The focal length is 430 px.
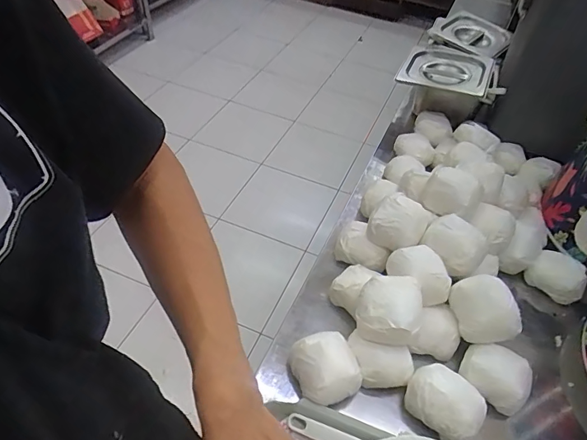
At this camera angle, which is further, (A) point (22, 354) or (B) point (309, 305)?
(B) point (309, 305)

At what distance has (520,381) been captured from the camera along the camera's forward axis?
488 millimetres

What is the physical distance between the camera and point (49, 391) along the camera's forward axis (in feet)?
0.815

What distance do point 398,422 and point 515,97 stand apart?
24.07 inches

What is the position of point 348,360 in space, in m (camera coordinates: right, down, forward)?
(0.066, 0.168, 0.505)

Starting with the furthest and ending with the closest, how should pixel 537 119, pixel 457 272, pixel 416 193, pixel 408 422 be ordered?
pixel 537 119
pixel 416 193
pixel 457 272
pixel 408 422

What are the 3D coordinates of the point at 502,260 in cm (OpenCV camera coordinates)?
(31.1, 6.0, 61.8)

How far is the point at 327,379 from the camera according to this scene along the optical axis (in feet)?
1.591

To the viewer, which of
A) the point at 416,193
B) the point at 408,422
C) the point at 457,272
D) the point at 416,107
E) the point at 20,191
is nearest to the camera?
the point at 20,191

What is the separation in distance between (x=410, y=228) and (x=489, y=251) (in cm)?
12.7

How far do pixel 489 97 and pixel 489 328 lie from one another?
479mm

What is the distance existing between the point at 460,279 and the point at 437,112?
0.424 m

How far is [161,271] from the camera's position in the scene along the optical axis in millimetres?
382

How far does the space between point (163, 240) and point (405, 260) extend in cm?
32.7

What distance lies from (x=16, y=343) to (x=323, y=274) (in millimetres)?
459

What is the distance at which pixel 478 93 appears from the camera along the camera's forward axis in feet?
2.568

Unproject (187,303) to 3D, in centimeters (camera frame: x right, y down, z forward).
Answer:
(-8.9, 7.0, 36.6)

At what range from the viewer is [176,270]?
1.217ft

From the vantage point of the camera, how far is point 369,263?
62.0 centimetres

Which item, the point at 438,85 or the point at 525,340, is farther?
the point at 438,85

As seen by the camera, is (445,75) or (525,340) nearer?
(525,340)

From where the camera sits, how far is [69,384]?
269mm

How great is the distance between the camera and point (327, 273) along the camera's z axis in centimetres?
63.9
